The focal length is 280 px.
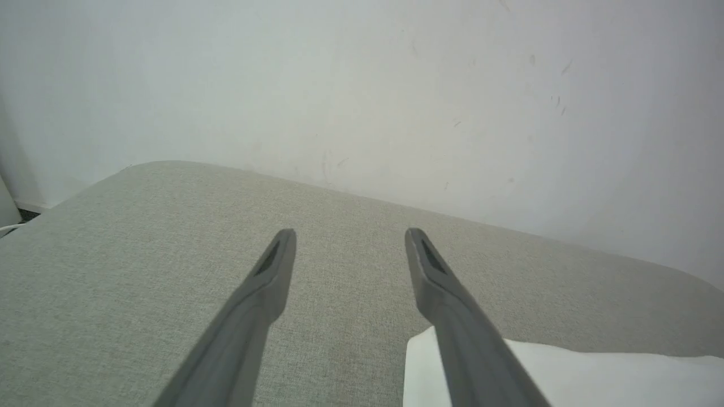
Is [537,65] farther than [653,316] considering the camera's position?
Yes

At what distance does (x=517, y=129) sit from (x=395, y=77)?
257 mm

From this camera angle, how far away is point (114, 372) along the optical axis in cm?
17.2

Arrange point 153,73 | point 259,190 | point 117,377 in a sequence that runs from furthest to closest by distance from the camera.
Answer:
point 153,73, point 259,190, point 117,377

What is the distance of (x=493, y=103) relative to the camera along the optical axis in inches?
20.10

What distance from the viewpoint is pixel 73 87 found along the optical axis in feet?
1.810

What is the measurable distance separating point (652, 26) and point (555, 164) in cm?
27.0

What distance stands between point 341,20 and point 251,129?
10.72 inches

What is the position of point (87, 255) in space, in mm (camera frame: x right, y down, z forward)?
(-250, 53, 245)

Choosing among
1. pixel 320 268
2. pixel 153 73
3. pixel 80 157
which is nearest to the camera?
pixel 320 268

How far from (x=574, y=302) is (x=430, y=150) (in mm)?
352

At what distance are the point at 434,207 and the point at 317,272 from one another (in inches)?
16.27

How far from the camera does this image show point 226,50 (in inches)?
19.50

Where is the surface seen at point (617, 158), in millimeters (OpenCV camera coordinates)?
(522, -78, 544)

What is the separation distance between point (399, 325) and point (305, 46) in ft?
1.533

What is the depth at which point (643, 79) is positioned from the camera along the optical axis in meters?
0.467

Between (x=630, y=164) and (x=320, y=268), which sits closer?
(x=320, y=268)

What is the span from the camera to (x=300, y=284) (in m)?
0.261

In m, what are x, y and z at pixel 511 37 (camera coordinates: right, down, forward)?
(0.253, -0.268, 0.455)

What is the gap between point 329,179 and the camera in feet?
2.027

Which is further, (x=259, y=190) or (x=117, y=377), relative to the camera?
(x=259, y=190)

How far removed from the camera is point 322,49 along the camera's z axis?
0.485 metres

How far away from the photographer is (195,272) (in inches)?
9.91
